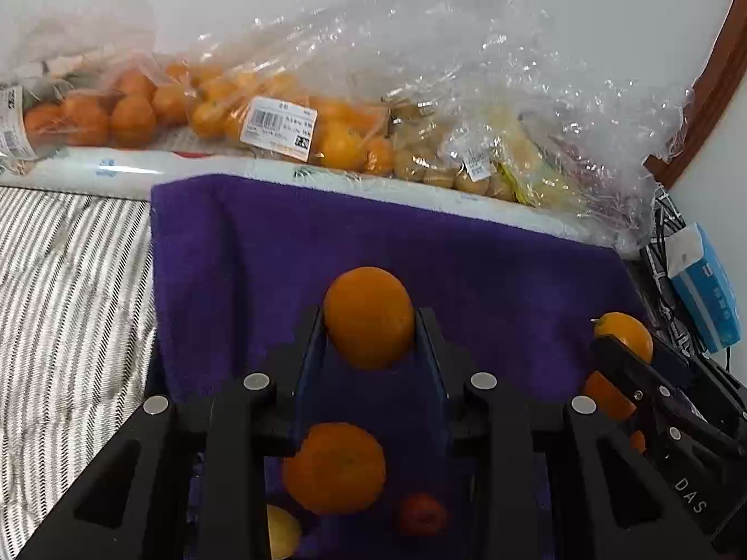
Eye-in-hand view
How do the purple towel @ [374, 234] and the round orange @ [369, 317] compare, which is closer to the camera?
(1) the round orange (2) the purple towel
(1)
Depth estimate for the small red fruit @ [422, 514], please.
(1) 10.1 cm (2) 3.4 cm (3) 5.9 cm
(1)
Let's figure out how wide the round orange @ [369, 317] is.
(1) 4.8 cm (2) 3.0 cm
(2)
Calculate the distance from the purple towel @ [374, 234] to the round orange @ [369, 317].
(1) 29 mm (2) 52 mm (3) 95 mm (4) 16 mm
(3)
